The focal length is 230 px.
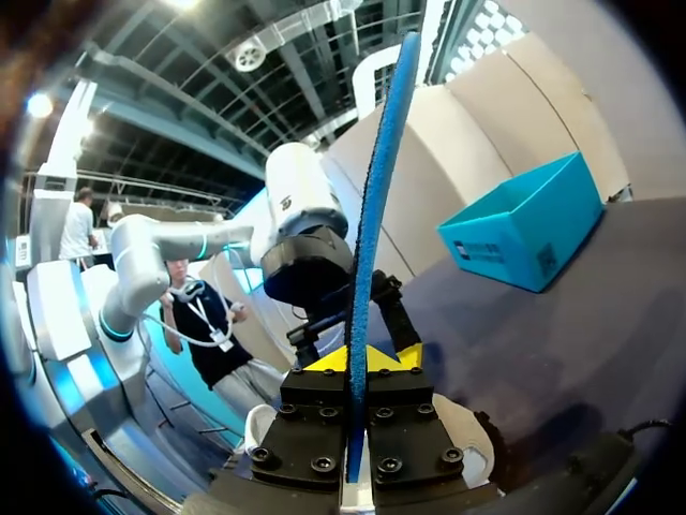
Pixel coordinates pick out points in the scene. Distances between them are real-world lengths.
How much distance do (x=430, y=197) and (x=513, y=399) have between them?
1.616 meters

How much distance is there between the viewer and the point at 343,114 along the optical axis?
17.540 ft

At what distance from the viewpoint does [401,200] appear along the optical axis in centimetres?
172.1

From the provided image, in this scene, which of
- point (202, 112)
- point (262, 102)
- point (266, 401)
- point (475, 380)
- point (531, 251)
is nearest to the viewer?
point (475, 380)

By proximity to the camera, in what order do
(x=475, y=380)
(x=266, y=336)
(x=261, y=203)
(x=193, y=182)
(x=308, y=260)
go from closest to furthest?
1. (x=308, y=260)
2. (x=475, y=380)
3. (x=261, y=203)
4. (x=266, y=336)
5. (x=193, y=182)

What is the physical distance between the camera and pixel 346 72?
159.87 inches

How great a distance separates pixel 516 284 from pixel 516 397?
242 mm

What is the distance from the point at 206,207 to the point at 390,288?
743.8cm

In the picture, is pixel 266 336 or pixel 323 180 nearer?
pixel 323 180

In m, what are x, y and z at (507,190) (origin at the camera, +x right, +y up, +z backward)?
(0.484, 0.238, -0.587)

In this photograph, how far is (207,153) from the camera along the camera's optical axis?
3.798 meters

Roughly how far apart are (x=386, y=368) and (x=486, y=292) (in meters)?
0.408

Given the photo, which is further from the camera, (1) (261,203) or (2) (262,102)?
(2) (262,102)

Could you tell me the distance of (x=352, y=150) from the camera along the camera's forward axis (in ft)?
5.733

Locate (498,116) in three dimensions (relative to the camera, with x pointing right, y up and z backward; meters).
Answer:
(1.226, 1.283, -1.361)

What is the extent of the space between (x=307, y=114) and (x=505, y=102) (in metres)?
5.360

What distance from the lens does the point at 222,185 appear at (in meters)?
5.382

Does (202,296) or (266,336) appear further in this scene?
(266,336)

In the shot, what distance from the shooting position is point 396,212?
1.790 meters

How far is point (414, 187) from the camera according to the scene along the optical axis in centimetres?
162.5

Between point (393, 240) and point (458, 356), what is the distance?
1.633m

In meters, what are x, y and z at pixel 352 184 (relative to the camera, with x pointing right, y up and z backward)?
(-0.050, 0.689, -1.862)

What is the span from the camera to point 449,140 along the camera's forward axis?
147.7 centimetres
